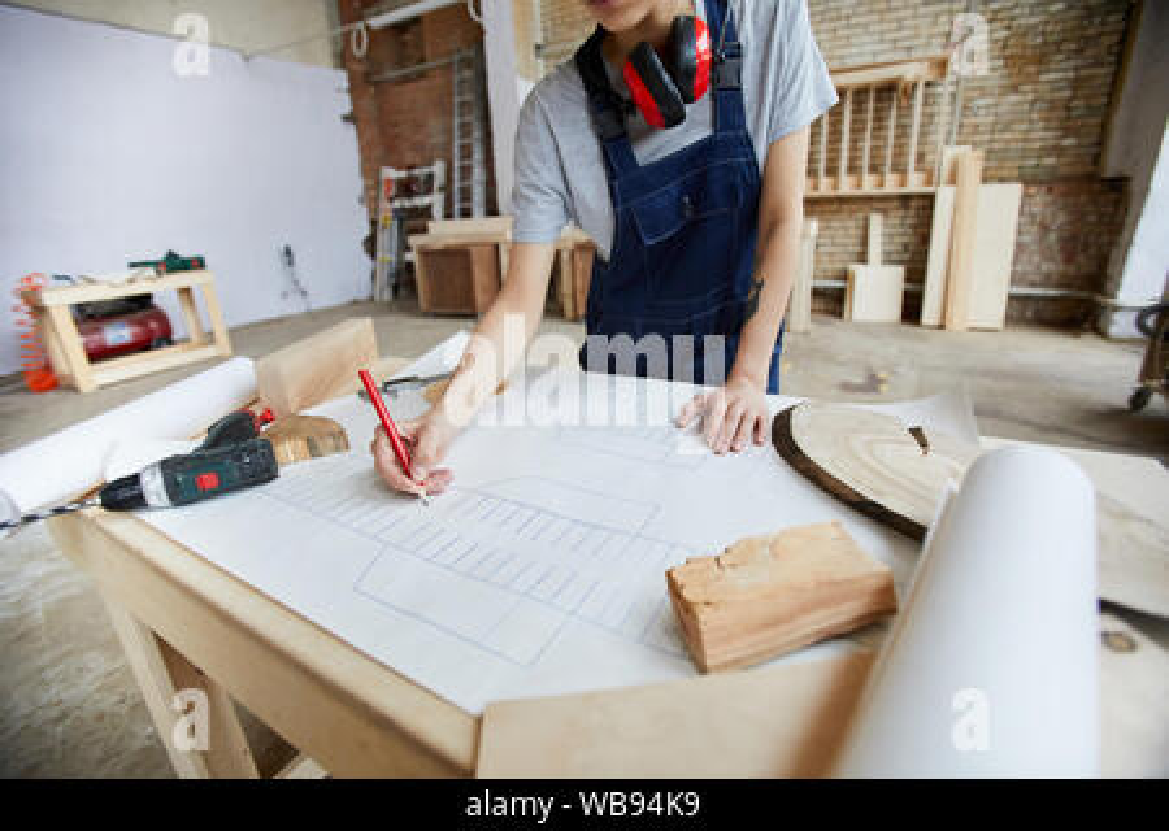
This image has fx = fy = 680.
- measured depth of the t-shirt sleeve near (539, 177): 1184 millimeters
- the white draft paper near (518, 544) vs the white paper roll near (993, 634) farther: The white draft paper
